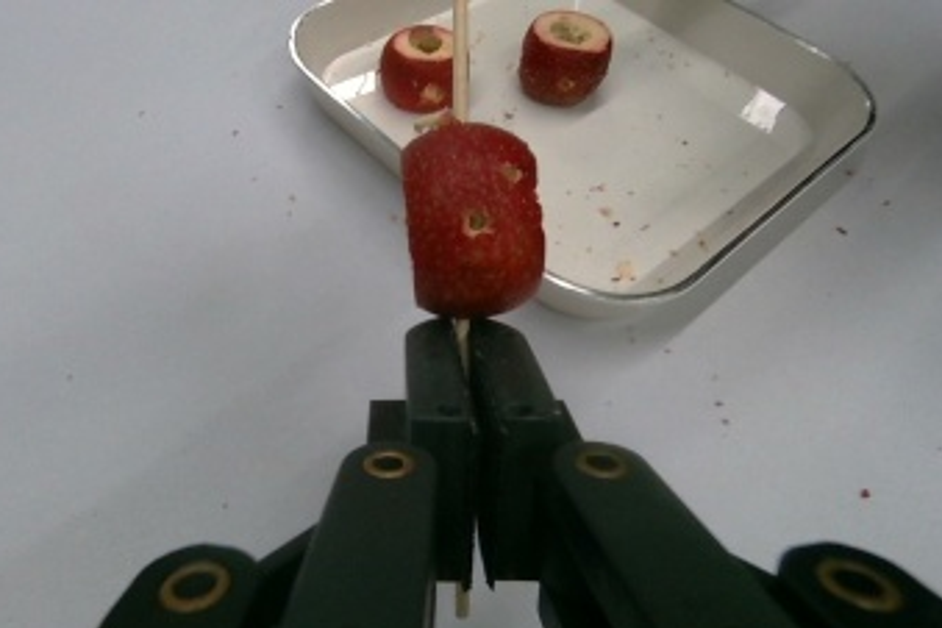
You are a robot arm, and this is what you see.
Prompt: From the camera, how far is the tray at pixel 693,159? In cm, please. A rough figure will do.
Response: 20cm.

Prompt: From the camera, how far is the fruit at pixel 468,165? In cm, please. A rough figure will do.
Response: 9cm.

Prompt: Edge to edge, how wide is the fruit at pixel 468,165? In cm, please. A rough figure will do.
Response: Around 2cm, I'd say.

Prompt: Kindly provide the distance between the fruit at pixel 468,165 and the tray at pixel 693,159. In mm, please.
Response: I'd say 142mm.

